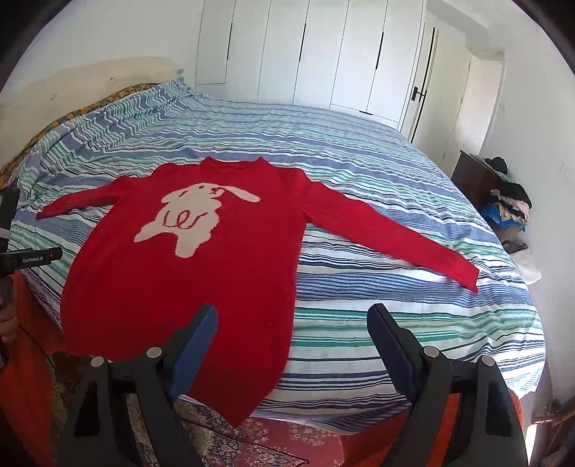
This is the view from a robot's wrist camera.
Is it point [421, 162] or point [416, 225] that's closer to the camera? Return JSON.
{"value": "point [416, 225]"}
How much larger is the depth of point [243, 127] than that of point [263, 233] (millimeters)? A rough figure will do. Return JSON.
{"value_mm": 499}
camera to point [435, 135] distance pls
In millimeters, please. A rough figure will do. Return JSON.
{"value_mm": 2194}
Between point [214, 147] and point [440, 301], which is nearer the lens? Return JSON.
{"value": "point [440, 301]"}
